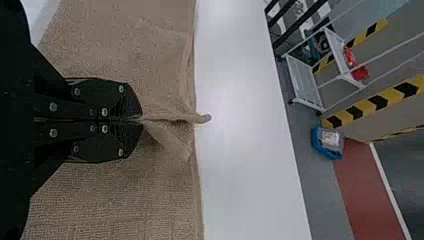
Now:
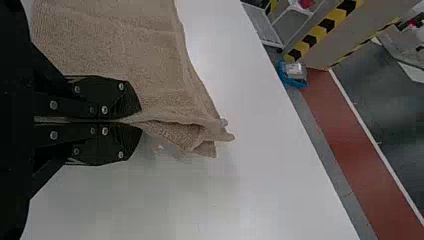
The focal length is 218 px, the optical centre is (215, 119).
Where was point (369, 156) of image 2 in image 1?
out of view
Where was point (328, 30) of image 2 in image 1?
[378, 107]
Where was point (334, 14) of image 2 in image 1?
[389, 94]
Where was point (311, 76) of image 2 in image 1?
[348, 148]
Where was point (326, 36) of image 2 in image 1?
[375, 113]
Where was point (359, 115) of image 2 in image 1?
[397, 205]
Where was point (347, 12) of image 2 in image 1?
[405, 95]
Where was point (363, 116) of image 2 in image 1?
[402, 207]
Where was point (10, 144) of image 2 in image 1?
on the gripper
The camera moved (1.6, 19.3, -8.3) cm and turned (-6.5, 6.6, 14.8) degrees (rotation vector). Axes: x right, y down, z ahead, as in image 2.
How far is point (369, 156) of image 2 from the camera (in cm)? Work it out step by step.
Match in image 1: out of view, so can't triangulate
Depth by eye ~ 217.0 cm
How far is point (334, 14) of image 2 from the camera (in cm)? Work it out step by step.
Match in image 1: (389, 94)
Lens distortion: small
With the camera's turn undone = (389, 94) rotated by (6.5, -6.6, -14.8) degrees = (341, 33)
Parallax in y = 33 - 14 = 19 px
Pixels from centre = 33 - 119 = -86 px
Depth = (focal length * move down - pixels from centre * move ahead) / parallax = (218 * 19.3 - (-86) * (-8.3)) / 19 = (4207.4 - 713.8) / 19 = 3493.6 / 19 = 183.9 cm
